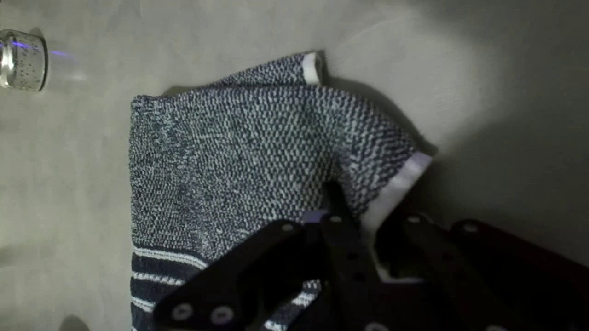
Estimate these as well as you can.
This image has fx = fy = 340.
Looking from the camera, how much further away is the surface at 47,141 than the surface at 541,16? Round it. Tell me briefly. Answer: 33cm behind.
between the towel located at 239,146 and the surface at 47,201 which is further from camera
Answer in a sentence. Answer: The surface at 47,201 sits farther back.
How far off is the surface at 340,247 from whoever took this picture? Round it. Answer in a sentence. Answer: I'd say 10cm.
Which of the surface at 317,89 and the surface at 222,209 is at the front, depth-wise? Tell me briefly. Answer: Looks like the surface at 317,89.
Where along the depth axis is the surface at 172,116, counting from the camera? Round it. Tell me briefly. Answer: Somewhere near 23cm.
